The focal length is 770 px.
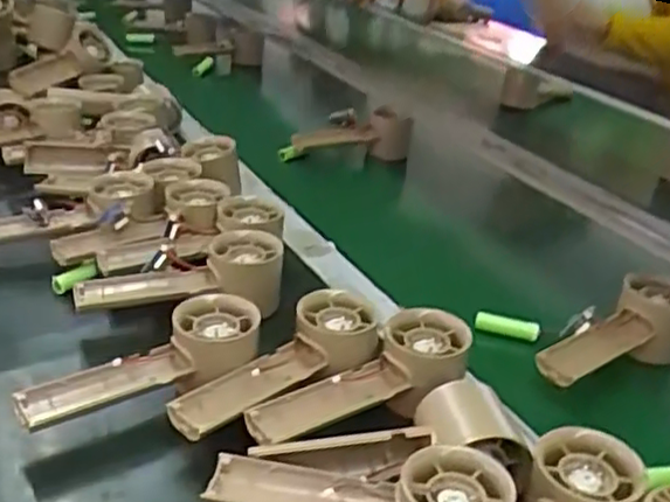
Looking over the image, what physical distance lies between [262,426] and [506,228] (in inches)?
54.87

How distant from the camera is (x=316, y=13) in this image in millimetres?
2202

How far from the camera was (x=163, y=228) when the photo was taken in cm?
66.9

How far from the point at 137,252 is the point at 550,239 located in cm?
134.8

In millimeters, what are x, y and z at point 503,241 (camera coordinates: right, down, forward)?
(396, -23, 1823)

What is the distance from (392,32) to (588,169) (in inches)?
32.67

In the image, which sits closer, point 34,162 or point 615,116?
point 34,162

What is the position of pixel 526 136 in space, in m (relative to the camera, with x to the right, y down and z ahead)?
(0.323, -0.194, 1.304)

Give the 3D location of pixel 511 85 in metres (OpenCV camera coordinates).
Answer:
(0.283, -0.265, 1.241)

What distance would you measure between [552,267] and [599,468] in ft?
4.961

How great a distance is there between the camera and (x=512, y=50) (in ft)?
6.549

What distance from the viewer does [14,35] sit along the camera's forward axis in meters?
1.254

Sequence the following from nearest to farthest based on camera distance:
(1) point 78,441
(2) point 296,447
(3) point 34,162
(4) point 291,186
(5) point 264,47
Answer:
(2) point 296,447
(1) point 78,441
(3) point 34,162
(4) point 291,186
(5) point 264,47

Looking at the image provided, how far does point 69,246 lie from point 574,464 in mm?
432

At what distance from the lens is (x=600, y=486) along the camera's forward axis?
1.345 feet

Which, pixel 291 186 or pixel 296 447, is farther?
pixel 291 186

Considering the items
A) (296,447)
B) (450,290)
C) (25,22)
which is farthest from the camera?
(450,290)

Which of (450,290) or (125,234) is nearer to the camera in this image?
(125,234)

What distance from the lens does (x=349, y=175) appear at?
40.70 inches

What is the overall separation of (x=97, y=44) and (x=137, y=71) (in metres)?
0.079

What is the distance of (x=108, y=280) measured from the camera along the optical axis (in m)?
0.591

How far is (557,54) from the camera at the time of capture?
5.796 ft

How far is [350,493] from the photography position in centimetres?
41.8
